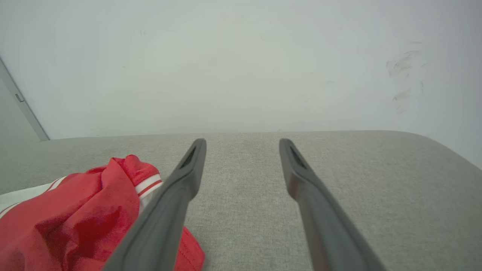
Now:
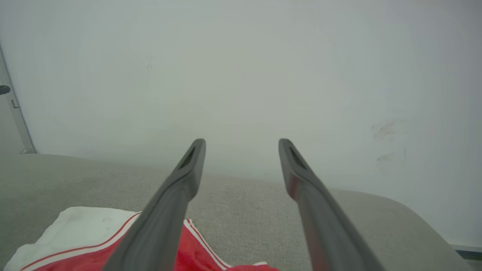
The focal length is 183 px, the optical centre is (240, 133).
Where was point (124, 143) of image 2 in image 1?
[135, 120]
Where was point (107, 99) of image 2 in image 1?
[108, 77]
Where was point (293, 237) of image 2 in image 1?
[319, 171]
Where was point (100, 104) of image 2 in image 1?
[103, 83]
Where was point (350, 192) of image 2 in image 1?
[369, 131]
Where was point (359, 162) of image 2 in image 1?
[374, 103]
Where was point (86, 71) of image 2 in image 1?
[81, 50]
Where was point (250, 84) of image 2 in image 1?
[253, 35]
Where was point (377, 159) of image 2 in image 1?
[393, 98]
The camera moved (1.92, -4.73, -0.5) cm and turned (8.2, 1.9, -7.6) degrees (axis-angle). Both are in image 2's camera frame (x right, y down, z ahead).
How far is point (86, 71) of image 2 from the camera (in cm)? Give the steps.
Same point in image 1: (81, 50)
Lens distortion: too large to triangulate
Depth by eye ≈ 62.3 cm
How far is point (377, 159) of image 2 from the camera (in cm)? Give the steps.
Same point in image 1: (393, 98)
Lens distortion: too large to triangulate
Depth by eye ≈ 54.8 cm
